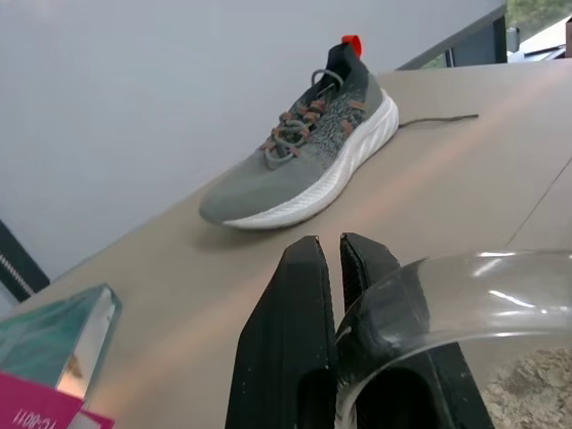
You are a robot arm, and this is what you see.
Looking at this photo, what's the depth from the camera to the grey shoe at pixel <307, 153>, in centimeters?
around 38.6 centimeters
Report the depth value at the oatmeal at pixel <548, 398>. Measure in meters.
around 0.161 meters
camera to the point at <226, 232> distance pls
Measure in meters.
around 0.409 meters
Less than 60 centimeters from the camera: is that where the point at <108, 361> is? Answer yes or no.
yes
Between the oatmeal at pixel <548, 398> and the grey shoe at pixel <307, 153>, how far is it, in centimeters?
around 27.5 centimeters
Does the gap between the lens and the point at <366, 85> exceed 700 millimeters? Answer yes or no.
no
